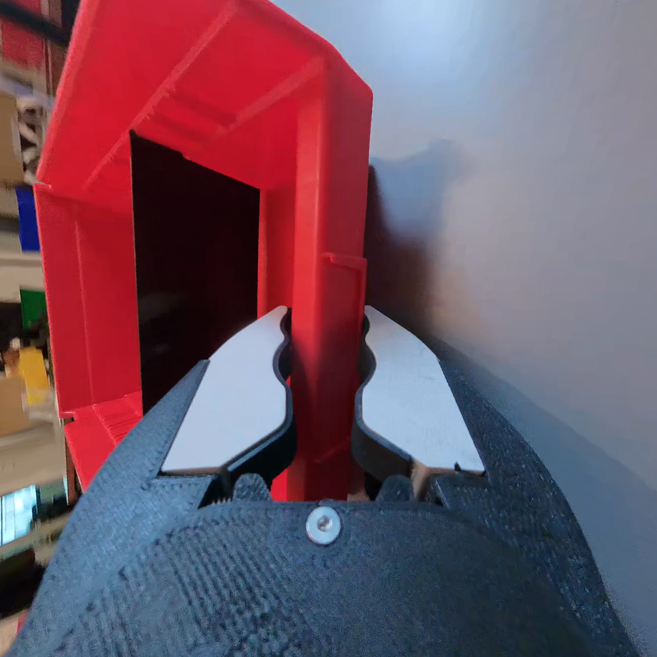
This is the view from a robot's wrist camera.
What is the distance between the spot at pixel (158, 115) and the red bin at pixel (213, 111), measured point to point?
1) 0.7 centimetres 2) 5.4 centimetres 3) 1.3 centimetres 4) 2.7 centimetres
4
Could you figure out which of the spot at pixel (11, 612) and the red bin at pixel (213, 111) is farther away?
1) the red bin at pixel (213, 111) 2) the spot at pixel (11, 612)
2
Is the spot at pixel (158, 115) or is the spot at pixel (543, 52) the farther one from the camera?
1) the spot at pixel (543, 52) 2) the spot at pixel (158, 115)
2
